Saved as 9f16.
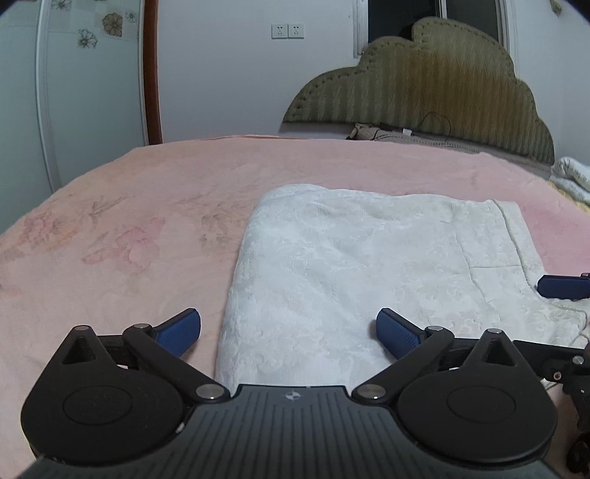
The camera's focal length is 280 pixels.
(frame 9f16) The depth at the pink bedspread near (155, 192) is 363 mm.
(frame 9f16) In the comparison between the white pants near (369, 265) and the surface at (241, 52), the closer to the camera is the white pants near (369, 265).
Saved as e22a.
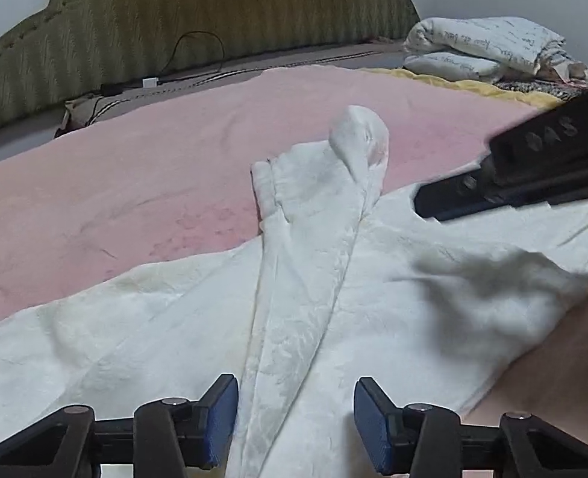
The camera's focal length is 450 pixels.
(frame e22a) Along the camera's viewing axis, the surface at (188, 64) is 1527 mm out.
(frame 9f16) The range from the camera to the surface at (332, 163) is 517 mm.
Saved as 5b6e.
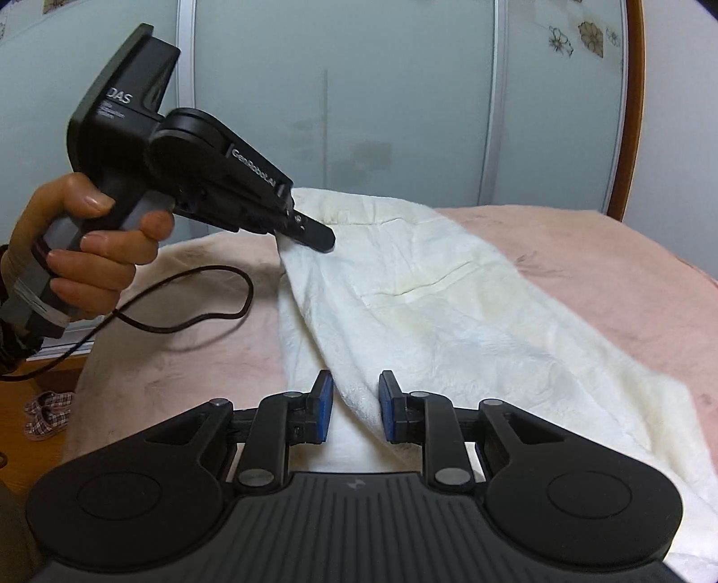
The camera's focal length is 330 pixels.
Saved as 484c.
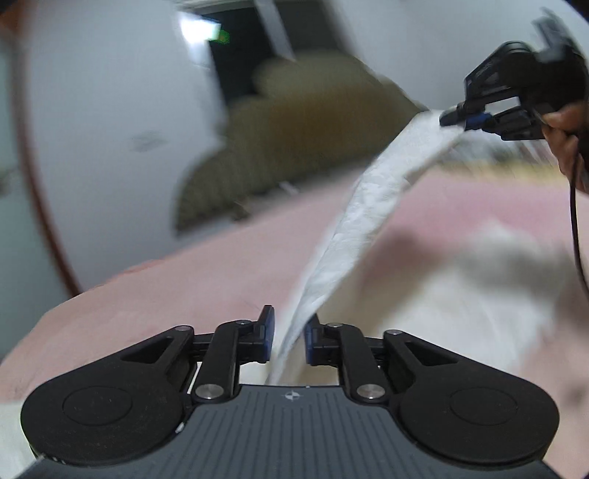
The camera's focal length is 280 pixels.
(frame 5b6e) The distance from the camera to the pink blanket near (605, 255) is 378 mm.
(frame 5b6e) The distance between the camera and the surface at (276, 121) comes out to 679 mm.
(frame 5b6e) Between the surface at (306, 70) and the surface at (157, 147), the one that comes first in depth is the surface at (157, 147).
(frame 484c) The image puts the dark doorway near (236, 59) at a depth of 1400 mm.
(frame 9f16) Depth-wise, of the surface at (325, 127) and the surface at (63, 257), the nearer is the surface at (63, 257).
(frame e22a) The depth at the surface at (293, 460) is 147 mm.
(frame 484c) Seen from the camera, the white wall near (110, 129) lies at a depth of 1226 mm.
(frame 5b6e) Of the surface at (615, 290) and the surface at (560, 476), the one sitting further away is the surface at (615, 290).
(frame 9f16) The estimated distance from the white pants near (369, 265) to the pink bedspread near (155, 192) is 323 mm.
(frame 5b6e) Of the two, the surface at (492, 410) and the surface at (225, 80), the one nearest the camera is the surface at (492, 410).
